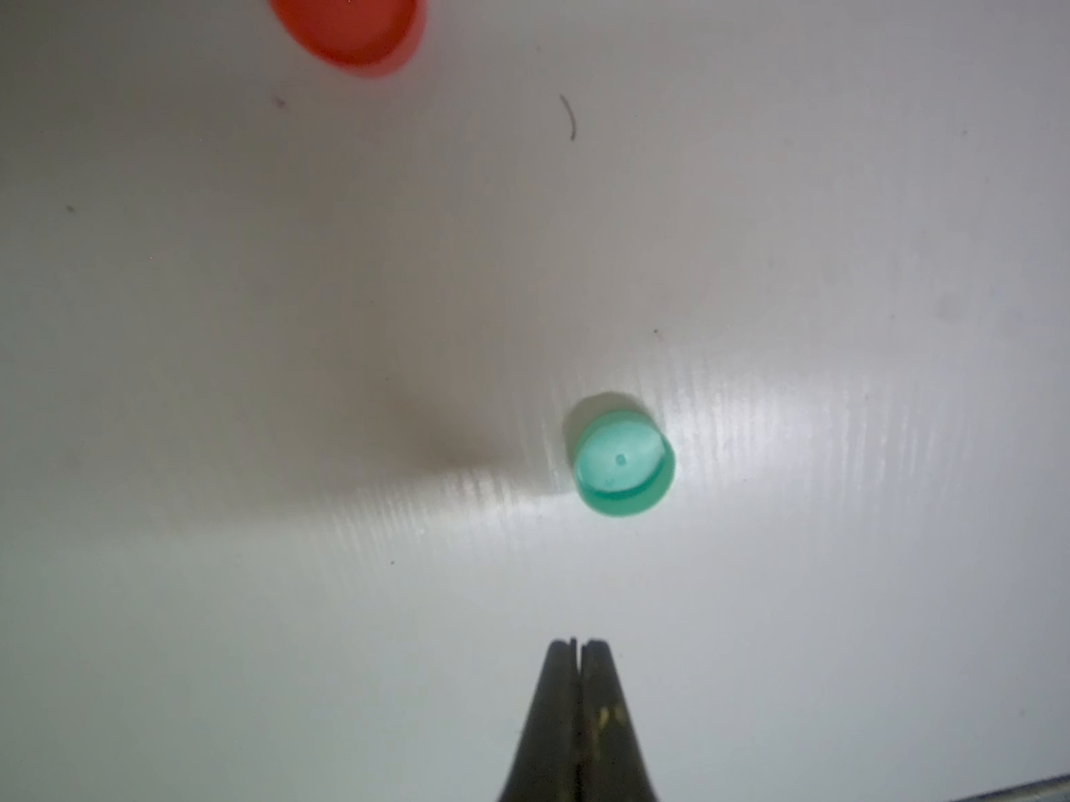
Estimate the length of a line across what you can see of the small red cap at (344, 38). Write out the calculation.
Physical size ≈ 2.2 cm
Opposite edges: (294, 38), (420, 38)
Size in pixels = 420 - 294 = 126 px
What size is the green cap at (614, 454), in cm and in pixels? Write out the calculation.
Physical size ≈ 2.8 cm
Opposite edges: (592, 421), (649, 507)
Size in pixels = sqrt((649 - 592)^2 + (507 - 421)^2) = 103 px
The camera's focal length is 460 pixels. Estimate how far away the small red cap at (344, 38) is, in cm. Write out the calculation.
Depth = focal length * physical size / size in pixels = 460 * 2.2 / 126 = 8.0 cm
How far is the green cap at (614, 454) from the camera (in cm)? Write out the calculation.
Depth = focal length * physical size / size in pixels = 460 * 2.8 / 103 = 12.5 cm
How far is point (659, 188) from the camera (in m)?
0.101
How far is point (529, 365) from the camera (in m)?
0.112
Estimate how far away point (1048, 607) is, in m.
0.166
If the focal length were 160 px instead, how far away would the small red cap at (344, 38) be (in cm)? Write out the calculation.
Depth = focal length * physical size / size in pixels = 160 * 2.2 / 126 = 2.8 cm
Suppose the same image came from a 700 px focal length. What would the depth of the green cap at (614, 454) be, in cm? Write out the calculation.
Depth = focal length * physical size / size in pixels = 700 * 2.8 / 103 = 19.0 cm
